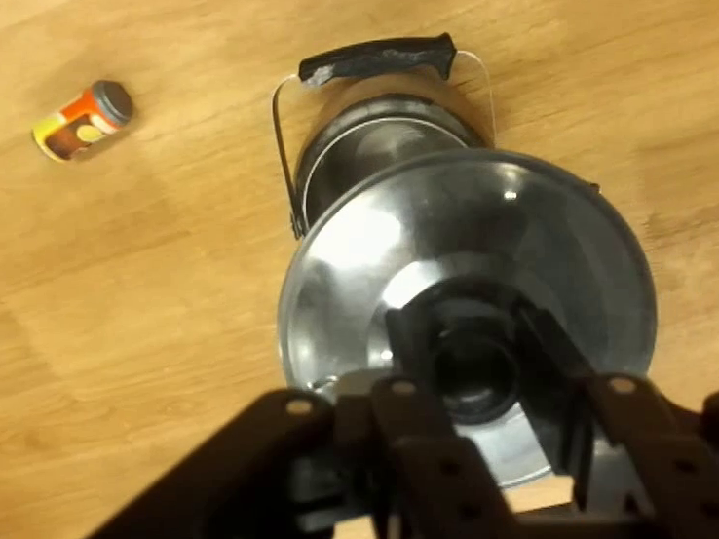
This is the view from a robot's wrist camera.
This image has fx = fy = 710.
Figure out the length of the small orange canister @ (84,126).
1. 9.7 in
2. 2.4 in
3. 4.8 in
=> 2
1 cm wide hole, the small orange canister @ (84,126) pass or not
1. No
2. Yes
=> 1
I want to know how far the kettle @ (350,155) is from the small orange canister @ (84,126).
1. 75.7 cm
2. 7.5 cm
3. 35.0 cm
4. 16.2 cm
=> 4
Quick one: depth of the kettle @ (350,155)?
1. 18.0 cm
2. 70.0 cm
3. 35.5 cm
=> 3
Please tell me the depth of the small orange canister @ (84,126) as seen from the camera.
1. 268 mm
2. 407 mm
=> 2
